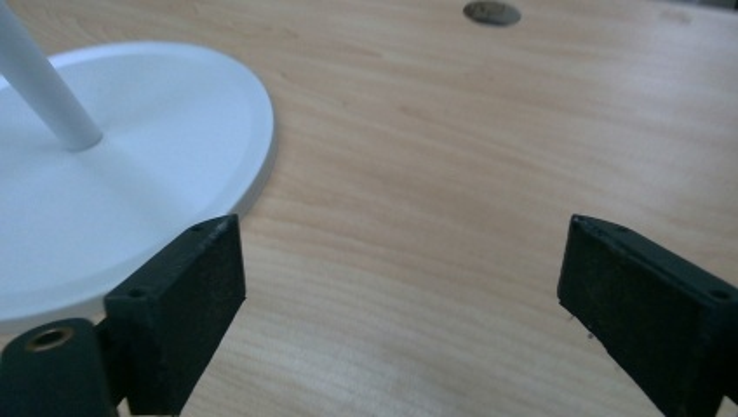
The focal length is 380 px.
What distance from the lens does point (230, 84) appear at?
0.243 meters

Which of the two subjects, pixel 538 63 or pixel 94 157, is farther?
pixel 538 63

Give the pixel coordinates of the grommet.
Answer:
(491, 11)

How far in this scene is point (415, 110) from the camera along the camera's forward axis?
24.3 cm

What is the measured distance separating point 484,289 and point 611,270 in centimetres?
9.2

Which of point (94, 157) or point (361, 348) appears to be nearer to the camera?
point (361, 348)

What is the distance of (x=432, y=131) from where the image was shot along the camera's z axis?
232 millimetres

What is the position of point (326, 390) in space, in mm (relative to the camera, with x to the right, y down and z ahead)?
(-16, 69, 143)

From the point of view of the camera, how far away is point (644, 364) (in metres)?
0.073

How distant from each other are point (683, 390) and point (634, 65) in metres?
0.291

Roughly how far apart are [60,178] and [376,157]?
166 millimetres

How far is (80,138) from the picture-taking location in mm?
201

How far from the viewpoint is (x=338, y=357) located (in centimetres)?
15.0

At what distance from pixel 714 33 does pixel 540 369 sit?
0.335 m

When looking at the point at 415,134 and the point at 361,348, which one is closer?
the point at 361,348

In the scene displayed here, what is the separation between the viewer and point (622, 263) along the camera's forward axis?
0.250 ft

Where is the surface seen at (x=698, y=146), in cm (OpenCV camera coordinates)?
(19.8, -3.7, 22.5)

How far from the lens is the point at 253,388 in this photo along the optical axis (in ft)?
0.468
